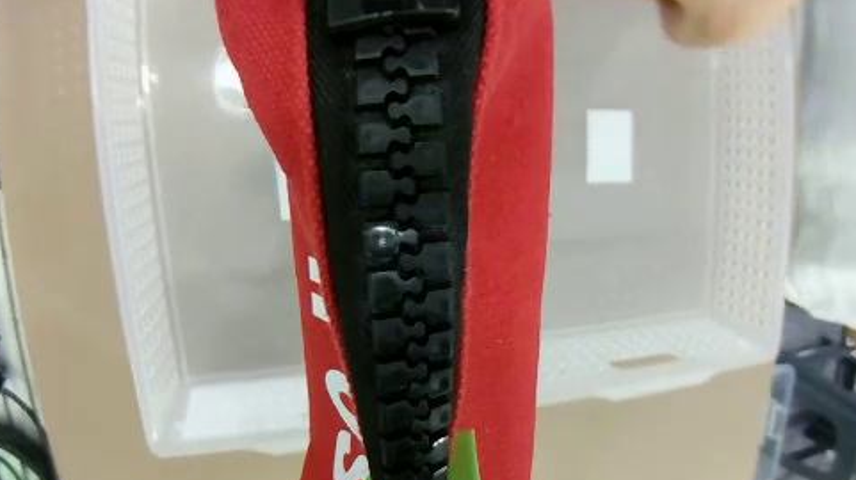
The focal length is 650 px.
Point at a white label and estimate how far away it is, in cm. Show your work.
Location: (611, 128)
Endpoints: (609, 111), (609, 184)
Size in the image = 184 - 111 = 73 px
Real size: about 5.1 cm
Distance from the camera = focal length * real size / size in the image = 650 * 5.1 / 73 = 45.4 cm
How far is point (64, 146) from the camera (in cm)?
35.2
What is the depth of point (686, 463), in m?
0.52
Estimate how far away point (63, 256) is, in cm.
36.9
